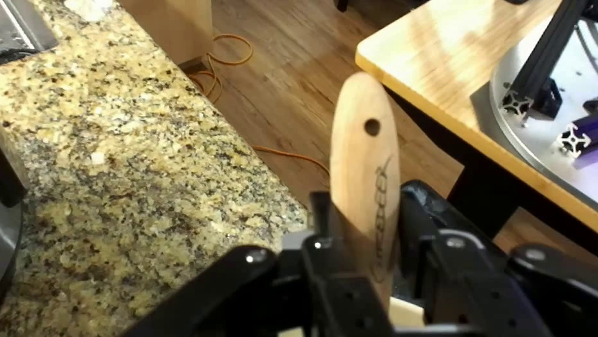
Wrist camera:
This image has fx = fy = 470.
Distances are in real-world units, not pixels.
(1) Between the spot at pixel (44, 113) and the spot at pixel (163, 46), what's the distance? A rough figure will do.
Solution: Estimated: 120 cm.
(2) Estimate the distance between the camera and the spot at pixel (63, 197). A rough figure will do.
Solution: Somewhere near 41 cm.
(3) How far back from the spot at pixel (501, 129) is the spot at pixel (223, 6) along the optical axis? A rough figure will do.
Solution: The gap is 162 cm.
